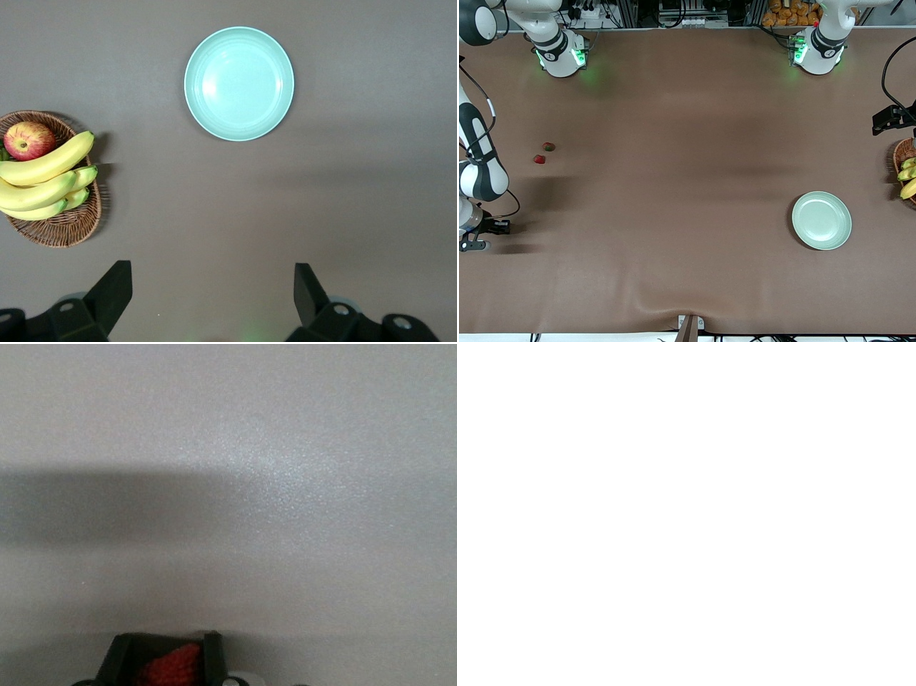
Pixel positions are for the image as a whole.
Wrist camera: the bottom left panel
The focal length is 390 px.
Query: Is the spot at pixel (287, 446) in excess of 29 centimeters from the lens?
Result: No.
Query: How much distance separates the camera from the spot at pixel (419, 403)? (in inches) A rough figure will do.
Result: ~6 inches.
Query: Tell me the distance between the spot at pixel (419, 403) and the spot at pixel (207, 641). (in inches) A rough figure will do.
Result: ~5 inches.
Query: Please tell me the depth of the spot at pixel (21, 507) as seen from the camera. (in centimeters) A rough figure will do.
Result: ~14 centimeters.
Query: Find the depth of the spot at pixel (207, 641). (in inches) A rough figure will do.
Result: ~6 inches.
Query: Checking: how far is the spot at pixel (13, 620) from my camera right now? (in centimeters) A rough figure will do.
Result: ~14 centimeters.
